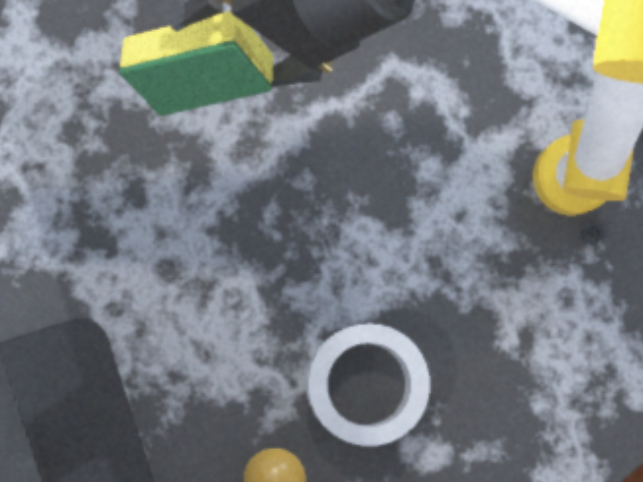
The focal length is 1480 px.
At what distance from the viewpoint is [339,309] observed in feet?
4.519

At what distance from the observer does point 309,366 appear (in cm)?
135.6

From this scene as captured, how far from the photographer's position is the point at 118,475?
134.3cm

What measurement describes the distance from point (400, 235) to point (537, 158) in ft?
0.486

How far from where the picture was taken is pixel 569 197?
1363 mm

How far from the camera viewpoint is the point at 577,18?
2.805 ft

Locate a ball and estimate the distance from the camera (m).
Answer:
[274, 479], 1.305 m

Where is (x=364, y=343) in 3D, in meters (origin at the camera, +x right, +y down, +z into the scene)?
(0.040, 0.095, 1.363)

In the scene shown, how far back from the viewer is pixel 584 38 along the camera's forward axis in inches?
55.61

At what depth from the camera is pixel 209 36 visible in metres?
1.069

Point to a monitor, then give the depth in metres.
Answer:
(4, 473), 1.077 metres

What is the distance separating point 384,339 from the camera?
1329 mm

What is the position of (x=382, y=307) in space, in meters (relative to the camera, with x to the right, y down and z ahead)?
(0.057, 0.063, 1.380)

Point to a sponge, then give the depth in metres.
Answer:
[197, 63], 1.077 metres
